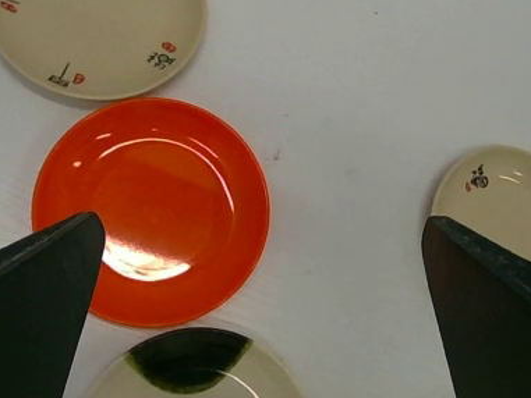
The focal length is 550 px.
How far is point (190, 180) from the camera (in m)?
0.378
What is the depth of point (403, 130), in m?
0.440
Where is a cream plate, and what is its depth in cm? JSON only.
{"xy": [501, 191], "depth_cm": 44.7}
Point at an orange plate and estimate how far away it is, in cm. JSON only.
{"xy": [172, 180], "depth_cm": 37.5}
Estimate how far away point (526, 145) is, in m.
0.470
